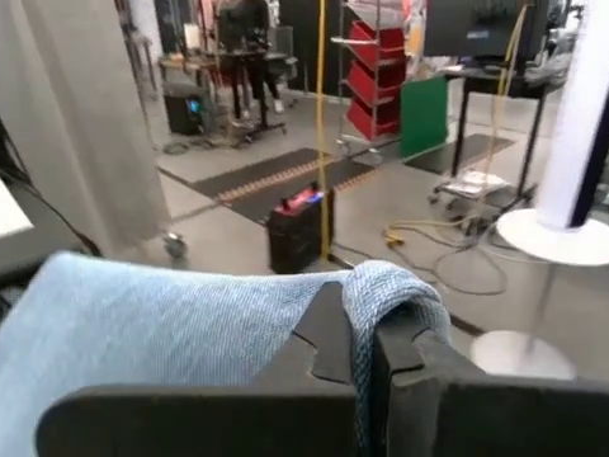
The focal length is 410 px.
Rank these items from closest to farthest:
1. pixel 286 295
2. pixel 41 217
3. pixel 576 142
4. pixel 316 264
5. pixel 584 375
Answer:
pixel 286 295 < pixel 41 217 < pixel 576 142 < pixel 584 375 < pixel 316 264

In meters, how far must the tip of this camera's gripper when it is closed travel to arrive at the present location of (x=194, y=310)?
0.039

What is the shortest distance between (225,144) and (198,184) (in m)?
1.080

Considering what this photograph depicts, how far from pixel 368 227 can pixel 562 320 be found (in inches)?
49.76

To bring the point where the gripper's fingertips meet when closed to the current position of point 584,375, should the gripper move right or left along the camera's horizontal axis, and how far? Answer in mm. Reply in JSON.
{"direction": "right", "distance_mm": 1168}

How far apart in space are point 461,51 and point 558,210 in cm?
153.4

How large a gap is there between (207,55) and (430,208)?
2913mm

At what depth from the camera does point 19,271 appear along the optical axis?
2.307 feet

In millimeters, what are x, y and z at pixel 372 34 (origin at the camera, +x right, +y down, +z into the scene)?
(545, -1562, 3318)

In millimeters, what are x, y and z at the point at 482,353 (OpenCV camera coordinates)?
(780, 548, 1803)

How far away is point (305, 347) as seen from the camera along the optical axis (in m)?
0.069

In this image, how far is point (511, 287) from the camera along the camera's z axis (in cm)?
226.2

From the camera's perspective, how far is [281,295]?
10.6cm

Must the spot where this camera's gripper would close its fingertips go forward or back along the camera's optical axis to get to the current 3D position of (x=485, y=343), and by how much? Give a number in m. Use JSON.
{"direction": "forward", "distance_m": 1.747}

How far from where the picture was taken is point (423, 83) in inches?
136.37

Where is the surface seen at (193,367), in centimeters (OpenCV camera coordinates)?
(-2.8, 3.5, 10.3)

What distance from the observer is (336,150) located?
4208mm

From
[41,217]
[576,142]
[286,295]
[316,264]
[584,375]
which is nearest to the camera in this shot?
[286,295]

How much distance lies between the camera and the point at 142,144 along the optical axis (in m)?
2.051

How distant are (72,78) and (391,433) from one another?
2.061 m

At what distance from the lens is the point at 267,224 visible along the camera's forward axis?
2.240 meters

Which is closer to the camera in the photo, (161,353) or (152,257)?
(161,353)

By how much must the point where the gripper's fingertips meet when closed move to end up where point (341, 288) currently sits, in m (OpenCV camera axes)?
(0.000, -0.005, -0.012)

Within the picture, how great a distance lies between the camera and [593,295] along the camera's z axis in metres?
2.204

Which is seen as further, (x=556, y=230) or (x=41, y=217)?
(x=556, y=230)

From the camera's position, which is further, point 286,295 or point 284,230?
point 284,230

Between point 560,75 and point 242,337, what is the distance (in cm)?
274.3
